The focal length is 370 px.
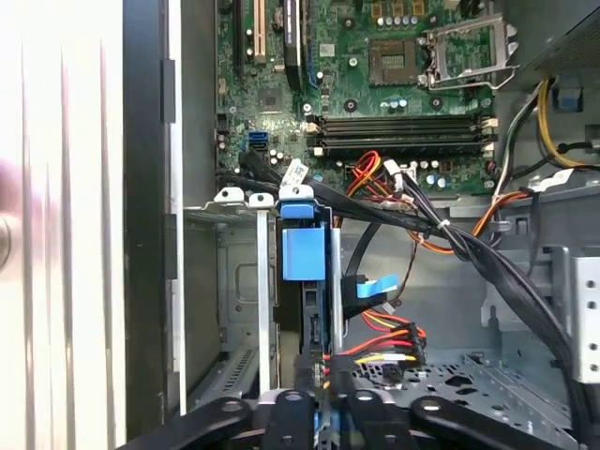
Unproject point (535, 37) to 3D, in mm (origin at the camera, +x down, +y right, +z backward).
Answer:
(-144, 178, -275)

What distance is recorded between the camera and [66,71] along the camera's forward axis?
36.3 centimetres

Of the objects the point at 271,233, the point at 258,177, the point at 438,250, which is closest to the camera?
the point at 271,233

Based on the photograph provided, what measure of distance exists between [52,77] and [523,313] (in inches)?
17.64

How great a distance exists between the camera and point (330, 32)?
334 millimetres

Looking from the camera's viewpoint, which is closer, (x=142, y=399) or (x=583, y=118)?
(x=142, y=399)

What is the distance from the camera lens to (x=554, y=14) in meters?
0.254

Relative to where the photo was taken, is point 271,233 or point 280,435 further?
point 271,233

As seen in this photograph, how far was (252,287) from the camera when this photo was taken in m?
0.344

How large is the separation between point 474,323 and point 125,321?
11.68 inches

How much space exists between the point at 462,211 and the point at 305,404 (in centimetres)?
27.6

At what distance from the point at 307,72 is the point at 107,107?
0.201 metres

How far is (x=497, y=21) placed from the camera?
305 mm

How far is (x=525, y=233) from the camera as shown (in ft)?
0.905

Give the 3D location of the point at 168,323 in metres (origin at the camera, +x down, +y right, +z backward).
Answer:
(0.045, -0.062, -0.177)

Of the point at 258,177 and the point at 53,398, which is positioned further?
the point at 53,398

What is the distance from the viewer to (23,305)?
1.178 ft

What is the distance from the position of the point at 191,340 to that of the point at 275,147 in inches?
6.98

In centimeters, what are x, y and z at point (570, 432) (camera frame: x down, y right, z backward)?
(11.1, 14.8, -20.0)

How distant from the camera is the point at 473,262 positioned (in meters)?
0.259

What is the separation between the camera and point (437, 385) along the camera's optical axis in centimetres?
28.5

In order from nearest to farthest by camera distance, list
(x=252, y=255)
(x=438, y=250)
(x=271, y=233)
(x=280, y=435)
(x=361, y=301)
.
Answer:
1. (x=280, y=435)
2. (x=361, y=301)
3. (x=271, y=233)
4. (x=438, y=250)
5. (x=252, y=255)

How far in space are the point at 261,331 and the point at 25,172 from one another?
320 mm
